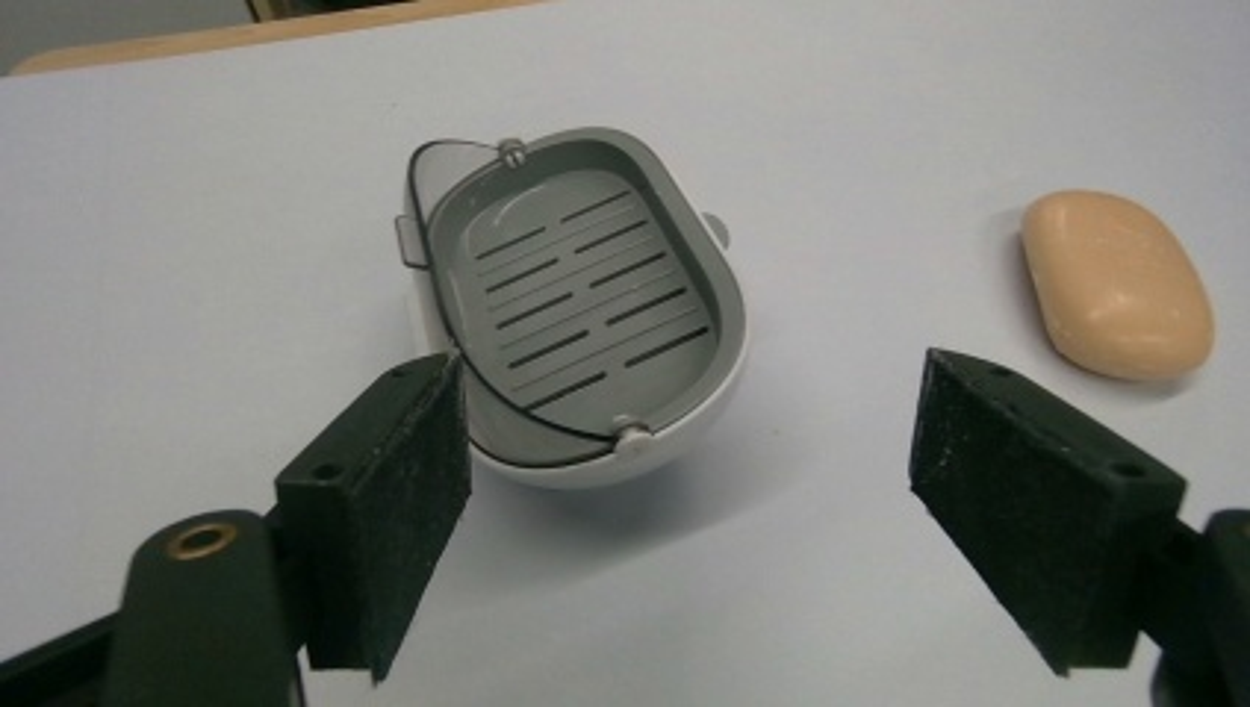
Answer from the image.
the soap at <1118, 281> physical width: 6.1 cm
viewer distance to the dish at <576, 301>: 19.9 cm
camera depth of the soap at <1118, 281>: 22.4 cm
